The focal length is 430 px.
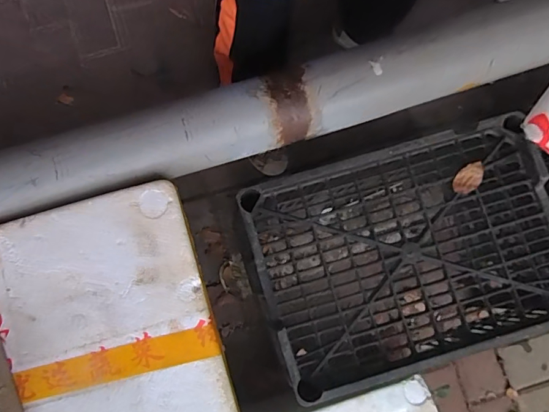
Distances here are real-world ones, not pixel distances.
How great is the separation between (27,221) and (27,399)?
0.800ft

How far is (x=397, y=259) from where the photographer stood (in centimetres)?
70.7

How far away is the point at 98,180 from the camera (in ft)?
1.977

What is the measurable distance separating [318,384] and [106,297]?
0.336 m

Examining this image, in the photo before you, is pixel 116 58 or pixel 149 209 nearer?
pixel 149 209

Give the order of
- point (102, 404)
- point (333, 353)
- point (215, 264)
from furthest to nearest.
point (215, 264)
point (333, 353)
point (102, 404)

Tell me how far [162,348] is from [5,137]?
0.724 metres

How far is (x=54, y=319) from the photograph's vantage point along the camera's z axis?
21.73 inches

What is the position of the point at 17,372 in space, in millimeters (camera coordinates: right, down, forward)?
(-350, 227, 542)

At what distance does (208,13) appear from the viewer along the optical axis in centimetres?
102.8

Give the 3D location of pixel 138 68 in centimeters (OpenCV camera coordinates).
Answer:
(-33.0, -32.9, 102.4)

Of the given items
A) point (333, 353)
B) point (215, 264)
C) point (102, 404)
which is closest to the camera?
point (102, 404)

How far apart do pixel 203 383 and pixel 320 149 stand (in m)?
0.607

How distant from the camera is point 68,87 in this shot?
1.007m

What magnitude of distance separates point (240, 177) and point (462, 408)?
2.262ft

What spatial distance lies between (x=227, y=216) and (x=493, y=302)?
1.764 ft

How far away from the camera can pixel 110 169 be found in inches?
23.74

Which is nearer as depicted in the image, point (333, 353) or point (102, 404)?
point (102, 404)

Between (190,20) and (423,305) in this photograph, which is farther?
(190,20)

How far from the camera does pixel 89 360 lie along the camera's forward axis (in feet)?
1.785

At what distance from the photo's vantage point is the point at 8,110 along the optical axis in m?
0.986

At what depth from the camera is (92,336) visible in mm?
550

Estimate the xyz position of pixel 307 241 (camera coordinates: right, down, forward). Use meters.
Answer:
(0.050, 0.059, 0.701)
